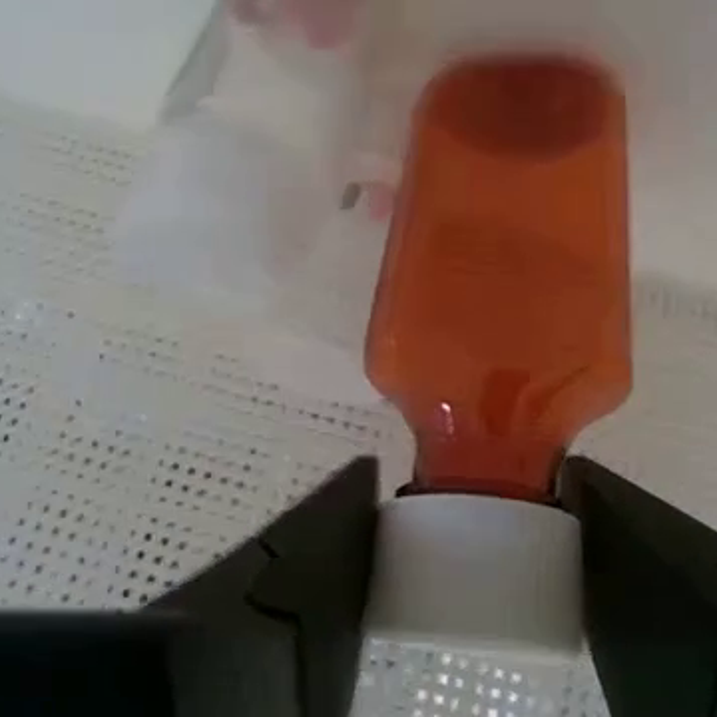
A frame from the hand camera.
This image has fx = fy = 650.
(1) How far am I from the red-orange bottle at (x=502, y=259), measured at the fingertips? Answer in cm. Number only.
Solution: 3.7
